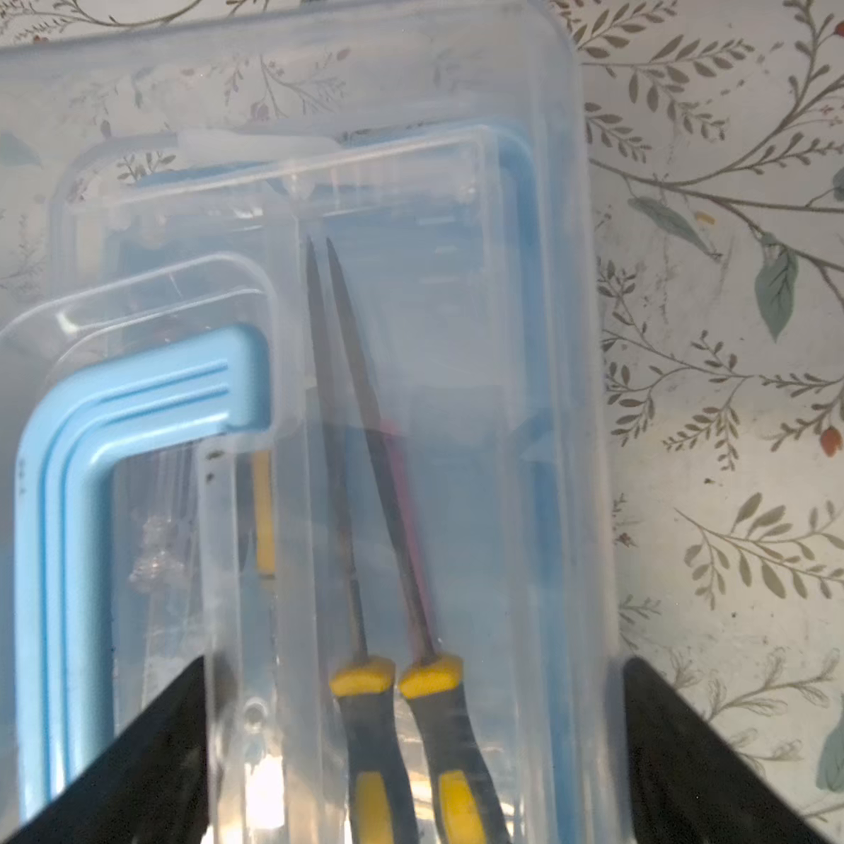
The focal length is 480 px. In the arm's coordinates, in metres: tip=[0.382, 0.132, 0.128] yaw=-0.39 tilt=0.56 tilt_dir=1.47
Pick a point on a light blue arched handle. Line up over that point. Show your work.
Light blue arched handle: at (63, 515)
Going straight down, the gripper lands at: (465, 556)
Offset right in the picture ~ -0.071 m
Offset up in the picture ~ 0.031 m
Picture right, in the arm's axes = (cos(yaw), sin(yaw)) = (cos(-0.39), sin(-0.39)) = (0.925, -0.380)
Picture up, in the arm's axes = (-sin(yaw), cos(yaw)) = (0.380, 0.925)
Move = offset right * picture right + offset up * picture up = -0.071 * (0.925, -0.380) + 0.031 * (0.380, 0.925) = (-0.054, 0.056) m
Target = tip + move = (0.382, 0.132) + (-0.054, 0.056) = (0.328, 0.188) m
Length of the move = sqrt((-0.054)**2 + 0.056**2) = 0.078 m
Lined up before moving (within 0.02 m)? 0.078 >= 0.02, so no
